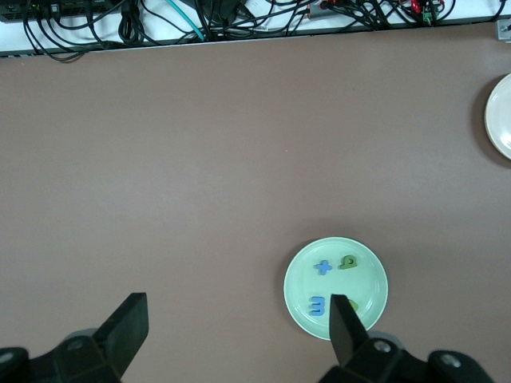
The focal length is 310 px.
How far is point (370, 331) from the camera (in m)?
0.62
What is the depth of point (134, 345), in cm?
13.6
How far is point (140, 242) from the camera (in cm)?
63.4
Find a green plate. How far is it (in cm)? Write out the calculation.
Position in the image: (334, 265)
Edges: (285, 300), (385, 273)
Apparent size = √((385 − 285)² + (300 − 273)²) = 104 px
True size ≈ 20.1 cm
Depth = focal length × true size / apparent size = 310 × 20.1 / 104 = 59.9 cm
